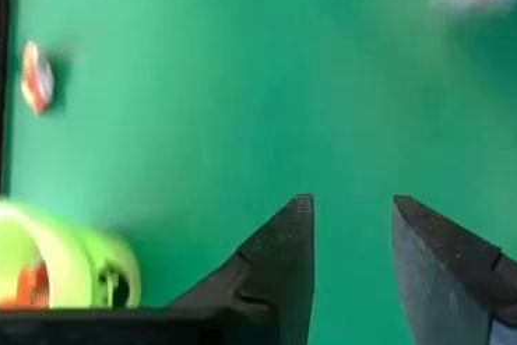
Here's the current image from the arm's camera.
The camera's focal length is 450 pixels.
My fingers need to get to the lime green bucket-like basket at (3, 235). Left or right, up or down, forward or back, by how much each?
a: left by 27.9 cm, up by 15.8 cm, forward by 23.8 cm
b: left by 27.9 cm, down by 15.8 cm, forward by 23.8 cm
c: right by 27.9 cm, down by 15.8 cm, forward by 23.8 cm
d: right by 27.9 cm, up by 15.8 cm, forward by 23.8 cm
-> b
